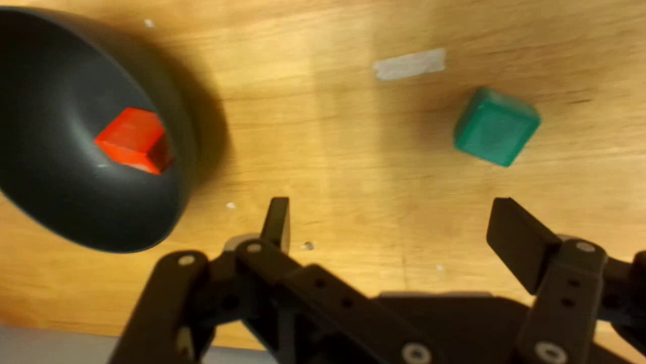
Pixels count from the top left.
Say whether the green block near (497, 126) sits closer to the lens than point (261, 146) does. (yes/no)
Yes
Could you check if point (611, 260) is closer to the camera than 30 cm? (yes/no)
Yes
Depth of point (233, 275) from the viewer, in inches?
4.3 in
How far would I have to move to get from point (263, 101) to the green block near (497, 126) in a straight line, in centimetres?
15.0 cm
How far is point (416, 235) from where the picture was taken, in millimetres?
286 mm
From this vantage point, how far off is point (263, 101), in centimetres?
25.8 cm
